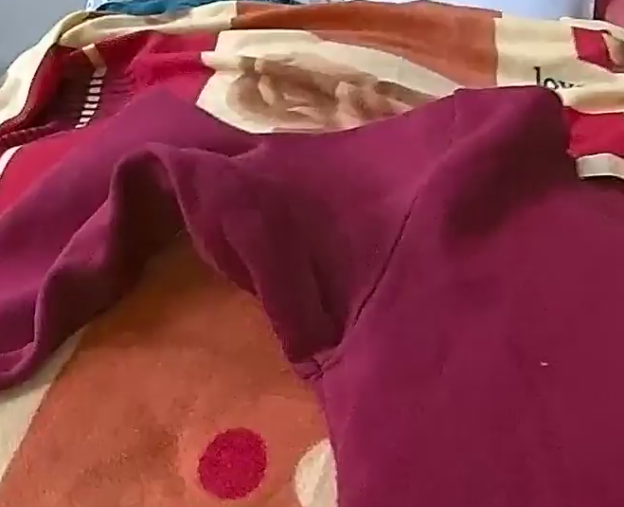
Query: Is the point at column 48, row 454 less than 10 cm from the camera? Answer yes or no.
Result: no
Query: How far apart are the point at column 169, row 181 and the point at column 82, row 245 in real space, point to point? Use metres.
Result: The vector from the point at column 169, row 181 to the point at column 82, row 245 has a length of 0.050 m.
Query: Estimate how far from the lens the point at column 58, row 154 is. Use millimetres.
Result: Along the camera's viewing axis, the point at column 58, row 154 is 356 mm out.
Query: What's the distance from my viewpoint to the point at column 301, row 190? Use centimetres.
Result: The distance between the lens and the point at column 301, row 190 is 27.8 cm.
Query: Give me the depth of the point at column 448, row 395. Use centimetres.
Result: The estimated depth of the point at column 448, row 395 from the camera is 22.8 cm.
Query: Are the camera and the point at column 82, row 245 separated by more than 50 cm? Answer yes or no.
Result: no
